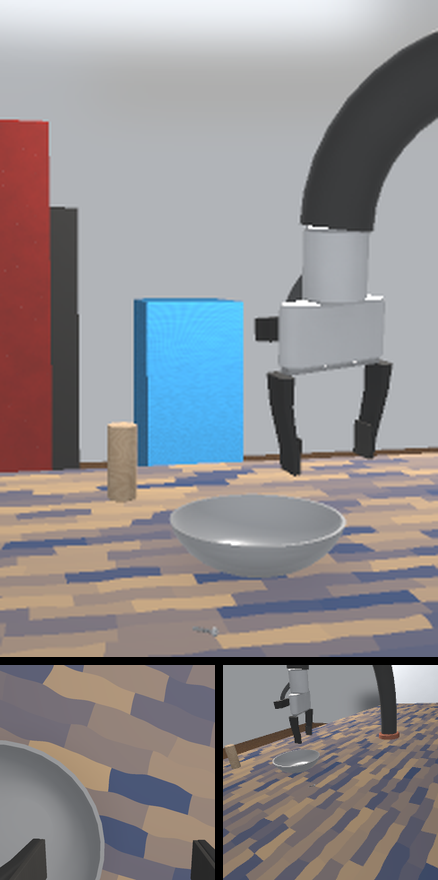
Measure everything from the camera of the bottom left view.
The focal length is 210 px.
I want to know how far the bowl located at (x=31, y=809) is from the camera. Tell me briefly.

Estimated at 19 centimeters.

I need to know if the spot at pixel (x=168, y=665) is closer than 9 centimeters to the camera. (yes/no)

No

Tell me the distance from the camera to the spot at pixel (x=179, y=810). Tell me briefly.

I'd estimate 19 centimeters.

